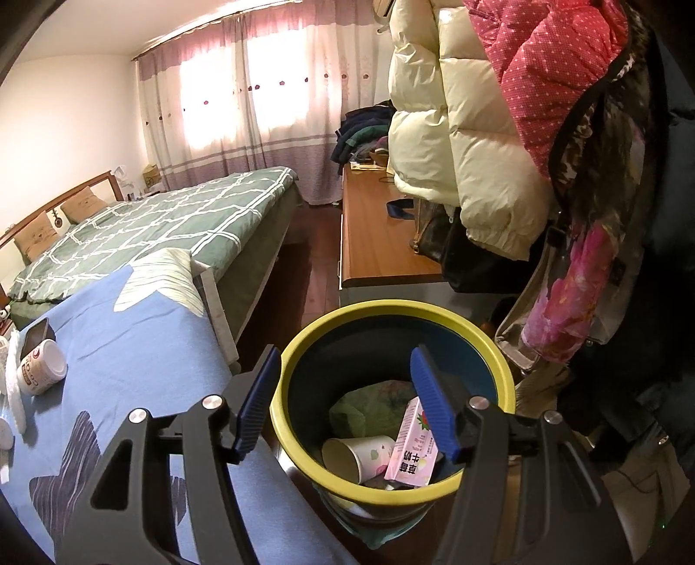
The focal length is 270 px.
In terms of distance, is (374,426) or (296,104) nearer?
(374,426)

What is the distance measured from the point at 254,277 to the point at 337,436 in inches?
37.66

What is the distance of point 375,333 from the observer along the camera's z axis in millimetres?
331

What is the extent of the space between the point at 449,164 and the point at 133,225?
1.854m

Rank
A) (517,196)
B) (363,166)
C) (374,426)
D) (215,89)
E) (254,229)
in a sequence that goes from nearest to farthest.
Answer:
(517,196)
(374,426)
(254,229)
(363,166)
(215,89)

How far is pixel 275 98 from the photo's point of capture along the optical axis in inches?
89.71

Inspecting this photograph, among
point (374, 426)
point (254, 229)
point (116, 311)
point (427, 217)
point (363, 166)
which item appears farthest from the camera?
point (363, 166)

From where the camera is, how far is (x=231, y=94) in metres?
2.189

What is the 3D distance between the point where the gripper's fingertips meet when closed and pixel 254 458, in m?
0.099

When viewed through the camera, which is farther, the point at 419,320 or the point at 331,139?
the point at 331,139

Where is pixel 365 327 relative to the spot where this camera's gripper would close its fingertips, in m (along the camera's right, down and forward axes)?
(0.024, 0.016, 0.197)

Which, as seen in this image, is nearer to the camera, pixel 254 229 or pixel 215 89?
pixel 254 229

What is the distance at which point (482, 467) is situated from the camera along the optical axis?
0.047 metres

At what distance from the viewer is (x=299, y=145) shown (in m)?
2.558

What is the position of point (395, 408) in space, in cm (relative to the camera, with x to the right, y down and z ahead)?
(7.1, 17.6, 34.3)

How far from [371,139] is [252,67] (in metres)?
1.682

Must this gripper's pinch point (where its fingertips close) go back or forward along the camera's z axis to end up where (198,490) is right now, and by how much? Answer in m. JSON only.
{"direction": "back", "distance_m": 0.090}

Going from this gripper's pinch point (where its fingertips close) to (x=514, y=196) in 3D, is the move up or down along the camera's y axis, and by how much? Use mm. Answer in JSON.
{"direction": "up", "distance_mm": 119}

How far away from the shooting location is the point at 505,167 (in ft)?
0.672

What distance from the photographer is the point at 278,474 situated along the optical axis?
14.2cm

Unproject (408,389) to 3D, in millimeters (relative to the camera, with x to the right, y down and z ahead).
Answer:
(93, 154, 361)

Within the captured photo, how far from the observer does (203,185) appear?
74.65 inches

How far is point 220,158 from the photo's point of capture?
8.553 feet

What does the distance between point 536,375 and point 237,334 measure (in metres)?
0.937

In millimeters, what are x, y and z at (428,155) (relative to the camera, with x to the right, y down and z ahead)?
(101, -157, 288)

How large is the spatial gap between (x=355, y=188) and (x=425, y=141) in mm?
1049

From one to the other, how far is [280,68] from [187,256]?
2858 millimetres
